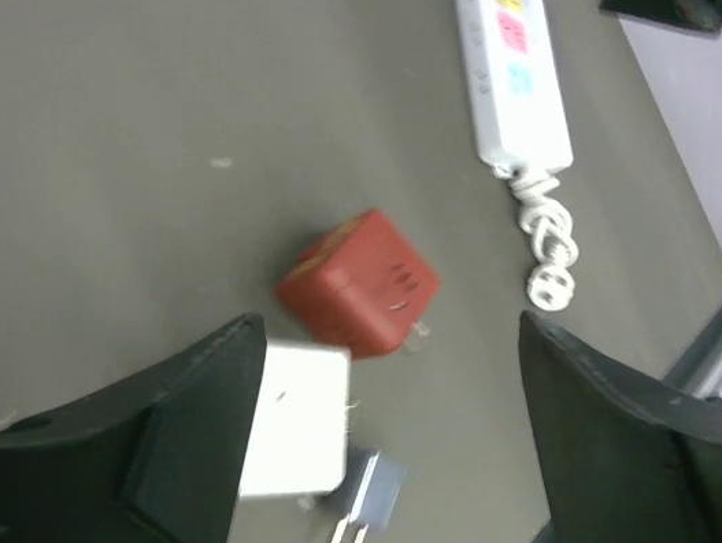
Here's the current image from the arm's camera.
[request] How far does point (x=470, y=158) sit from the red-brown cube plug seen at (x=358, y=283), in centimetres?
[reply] 19.3 cm.
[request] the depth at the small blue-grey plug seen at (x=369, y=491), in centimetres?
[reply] 27.2 cm.
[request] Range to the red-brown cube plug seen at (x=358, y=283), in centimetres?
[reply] 25.9 cm.
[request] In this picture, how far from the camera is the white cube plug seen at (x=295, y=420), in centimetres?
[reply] 22.6 cm.
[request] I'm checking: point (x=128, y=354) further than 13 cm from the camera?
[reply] Yep.
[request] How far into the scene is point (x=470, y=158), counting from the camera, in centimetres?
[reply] 40.5 cm.
